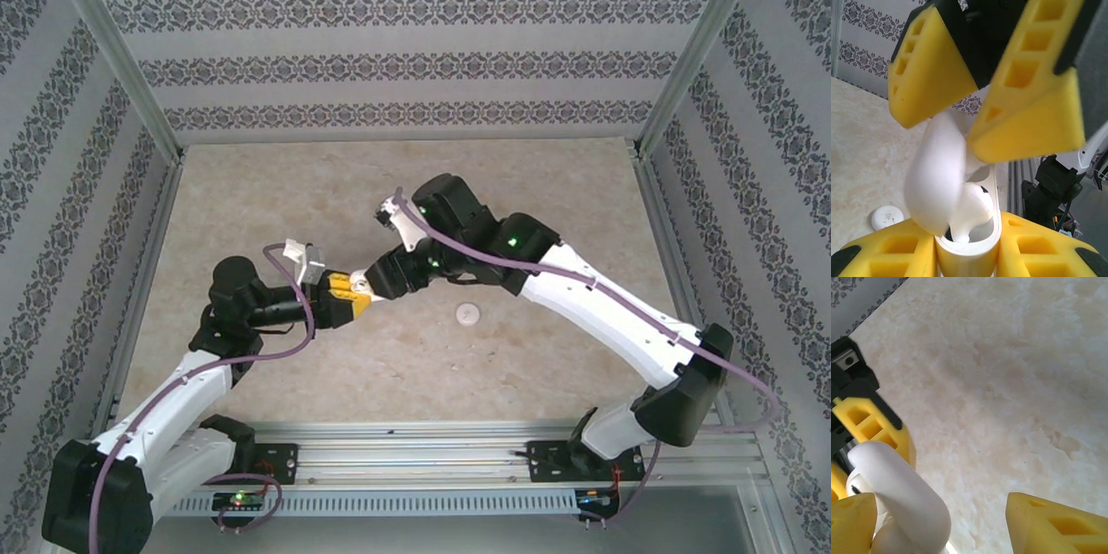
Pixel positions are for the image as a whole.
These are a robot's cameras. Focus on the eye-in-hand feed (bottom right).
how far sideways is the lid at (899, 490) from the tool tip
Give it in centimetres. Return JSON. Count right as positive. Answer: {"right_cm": -1.6}
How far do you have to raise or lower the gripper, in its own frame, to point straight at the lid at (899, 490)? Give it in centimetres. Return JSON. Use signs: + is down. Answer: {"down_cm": -0.9}
